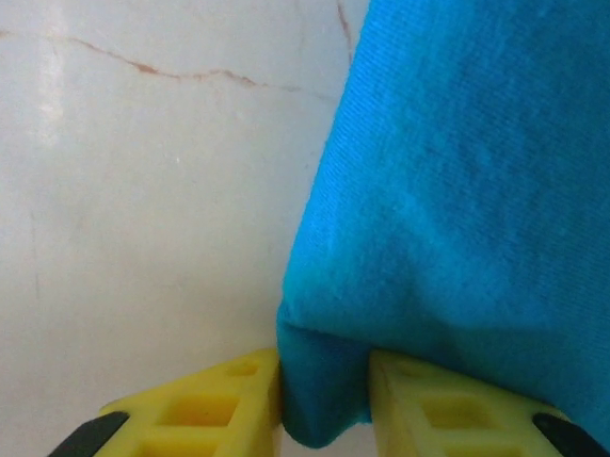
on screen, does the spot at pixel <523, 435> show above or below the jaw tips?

below

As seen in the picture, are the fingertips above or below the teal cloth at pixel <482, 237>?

below

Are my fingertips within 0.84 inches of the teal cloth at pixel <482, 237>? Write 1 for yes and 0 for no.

0

